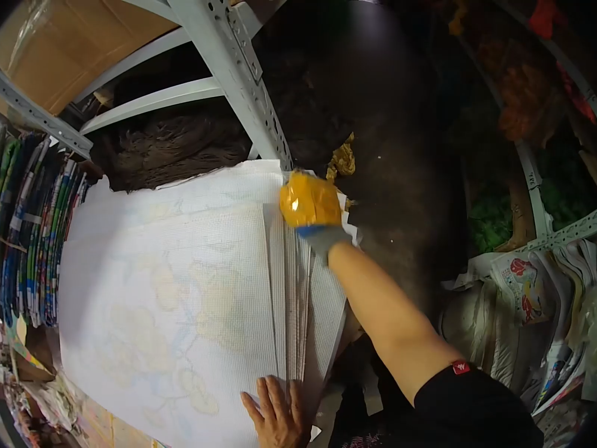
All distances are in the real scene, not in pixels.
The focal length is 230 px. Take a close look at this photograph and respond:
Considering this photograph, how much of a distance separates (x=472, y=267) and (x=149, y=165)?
3.342 feet

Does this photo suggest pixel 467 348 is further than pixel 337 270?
Yes

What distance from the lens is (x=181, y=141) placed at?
0.317 meters

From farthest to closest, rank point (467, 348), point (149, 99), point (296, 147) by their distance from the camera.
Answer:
point (467, 348)
point (296, 147)
point (149, 99)

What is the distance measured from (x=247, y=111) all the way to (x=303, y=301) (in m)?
0.268

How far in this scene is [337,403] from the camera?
0.828 m

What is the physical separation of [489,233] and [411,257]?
424 mm

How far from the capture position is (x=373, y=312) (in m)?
0.255

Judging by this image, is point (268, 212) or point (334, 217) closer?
point (334, 217)

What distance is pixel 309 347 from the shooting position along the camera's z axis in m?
0.305

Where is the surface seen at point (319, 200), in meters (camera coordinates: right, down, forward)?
(0.028, -0.032, 0.311)

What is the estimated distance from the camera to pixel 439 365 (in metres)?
0.157

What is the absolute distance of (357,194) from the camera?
4.020 ft

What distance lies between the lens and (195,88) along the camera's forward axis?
235 millimetres

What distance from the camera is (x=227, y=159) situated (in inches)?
14.40

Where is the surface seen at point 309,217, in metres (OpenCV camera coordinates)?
(0.015, -0.009, 0.305)

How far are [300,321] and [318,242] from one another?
0.117 m

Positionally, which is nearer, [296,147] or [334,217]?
[334,217]

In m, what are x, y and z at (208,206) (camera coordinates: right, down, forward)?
(-0.148, -0.029, 0.357)

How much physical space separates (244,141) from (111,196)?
1.174ft

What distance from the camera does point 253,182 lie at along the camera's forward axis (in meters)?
0.361

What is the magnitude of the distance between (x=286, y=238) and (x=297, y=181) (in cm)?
8.5

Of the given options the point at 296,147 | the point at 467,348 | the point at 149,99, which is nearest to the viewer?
the point at 149,99
